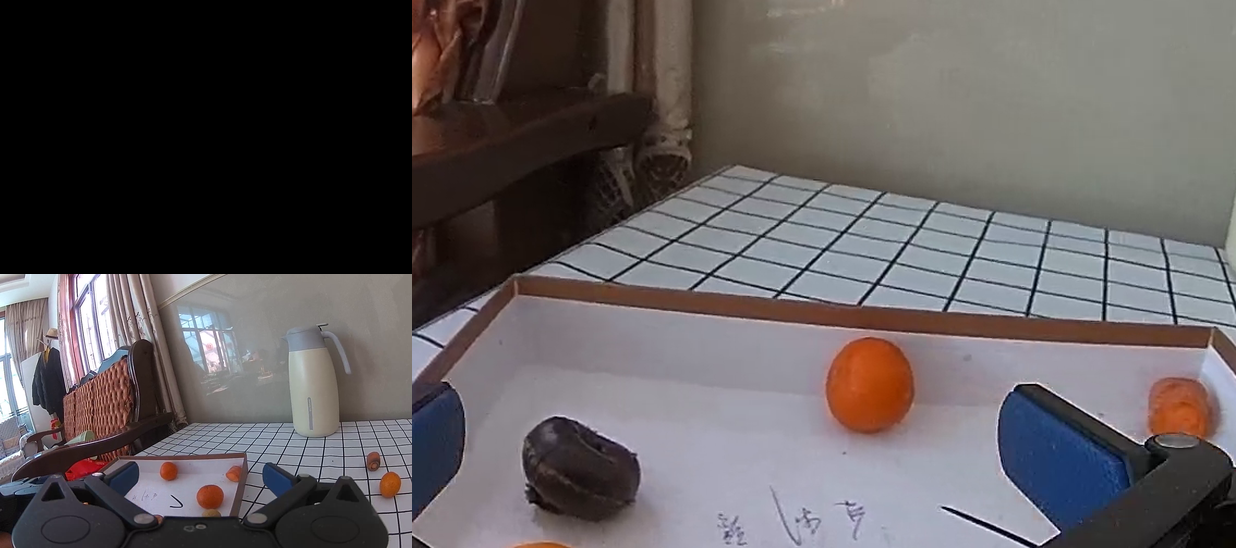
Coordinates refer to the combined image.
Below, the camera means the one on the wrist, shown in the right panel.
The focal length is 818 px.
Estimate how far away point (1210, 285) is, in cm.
49.5
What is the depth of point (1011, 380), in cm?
34.4
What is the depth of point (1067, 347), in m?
0.338
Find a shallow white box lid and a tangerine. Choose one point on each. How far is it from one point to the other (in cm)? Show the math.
Shallow white box lid: at (1063, 327), depth ≈ 34.0 cm
Tangerine: at (868, 381), depth ≈ 32.2 cm
Gap in the image plane ≈ 9.3 cm
Depth gap = 34.0 − 32.2 = 1.8 cm
Total distance = √(gap in the image plane² + depth gap²) = √(9.3² + 1.8²) = 9.5 cm
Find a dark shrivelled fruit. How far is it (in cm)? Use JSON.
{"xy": [581, 467], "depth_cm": 26.3}
